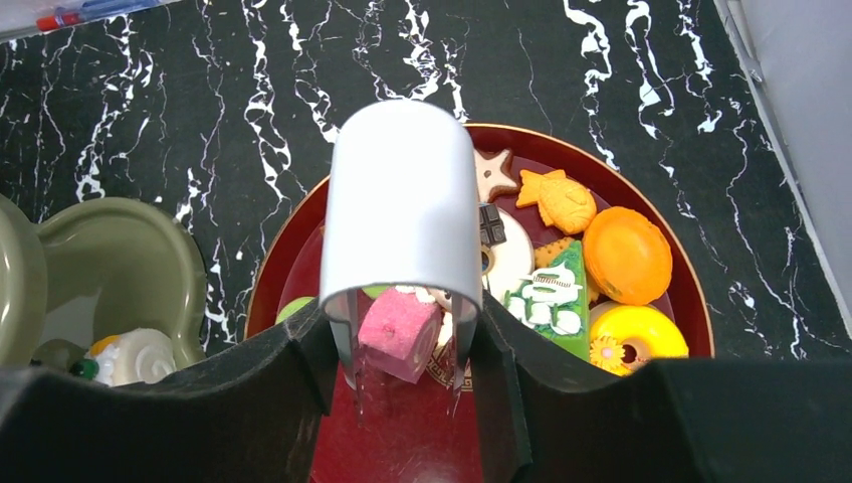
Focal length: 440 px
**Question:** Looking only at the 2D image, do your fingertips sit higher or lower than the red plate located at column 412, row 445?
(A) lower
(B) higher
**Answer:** B

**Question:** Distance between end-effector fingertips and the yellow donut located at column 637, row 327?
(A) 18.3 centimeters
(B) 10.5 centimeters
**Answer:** A

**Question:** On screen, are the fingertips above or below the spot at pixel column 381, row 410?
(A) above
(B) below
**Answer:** A

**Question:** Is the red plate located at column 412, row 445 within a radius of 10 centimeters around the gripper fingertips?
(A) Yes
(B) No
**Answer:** B

